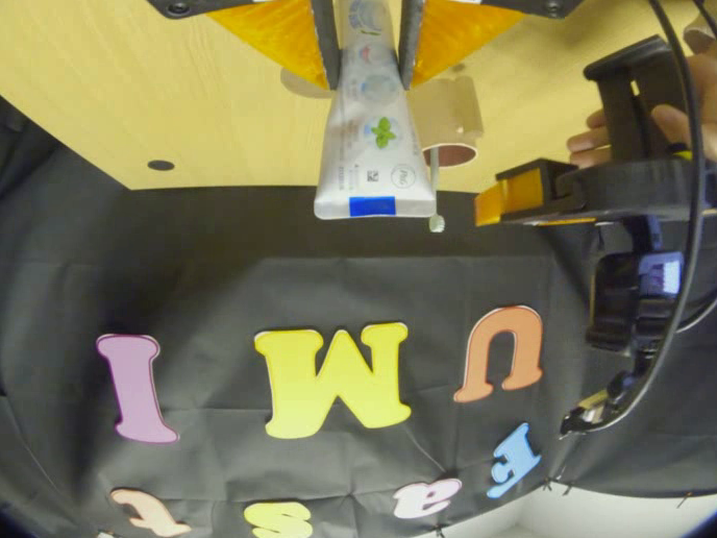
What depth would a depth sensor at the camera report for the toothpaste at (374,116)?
It's roughly 11.4 cm from the lens.
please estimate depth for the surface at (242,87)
The surface at (242,87) sits about 31.8 cm away.
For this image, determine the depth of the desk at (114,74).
23.3 cm or so.
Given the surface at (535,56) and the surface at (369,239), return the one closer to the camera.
The surface at (535,56), it seems.
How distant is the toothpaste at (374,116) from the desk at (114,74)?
About 35.2 cm.
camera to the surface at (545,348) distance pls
Depth: 90.7 cm.
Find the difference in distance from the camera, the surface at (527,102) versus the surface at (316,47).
Roughly 28.1 cm.
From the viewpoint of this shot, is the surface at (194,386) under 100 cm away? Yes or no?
Yes
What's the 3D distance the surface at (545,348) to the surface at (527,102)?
About 84.5 cm apart.
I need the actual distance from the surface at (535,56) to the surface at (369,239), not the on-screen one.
~55.4 cm
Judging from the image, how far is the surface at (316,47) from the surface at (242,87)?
It comes to 29.6 cm.
